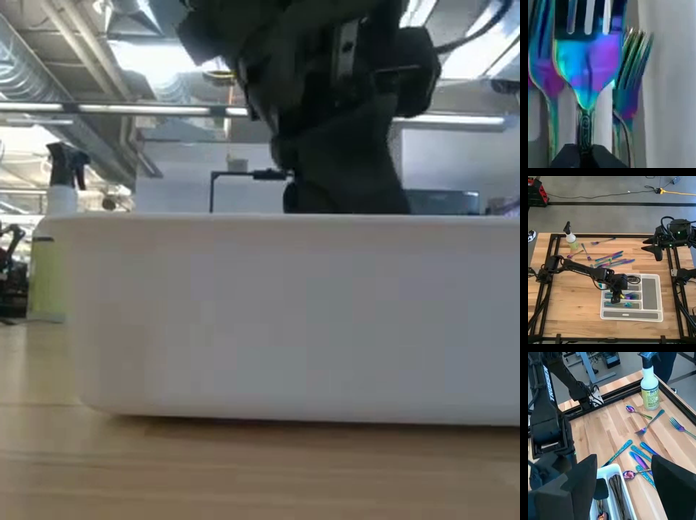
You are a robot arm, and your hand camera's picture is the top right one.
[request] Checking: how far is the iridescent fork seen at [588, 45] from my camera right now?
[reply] 108 millimeters
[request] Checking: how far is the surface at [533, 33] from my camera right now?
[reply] 166 millimeters
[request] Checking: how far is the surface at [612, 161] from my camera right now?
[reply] 89 millimeters
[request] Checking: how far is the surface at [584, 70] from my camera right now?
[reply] 107 millimeters
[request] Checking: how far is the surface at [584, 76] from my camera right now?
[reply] 106 millimeters
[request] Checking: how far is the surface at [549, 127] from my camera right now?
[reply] 163 millimeters
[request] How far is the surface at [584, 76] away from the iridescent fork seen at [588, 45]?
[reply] 12 millimeters
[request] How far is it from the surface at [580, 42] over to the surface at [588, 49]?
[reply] 4 millimeters
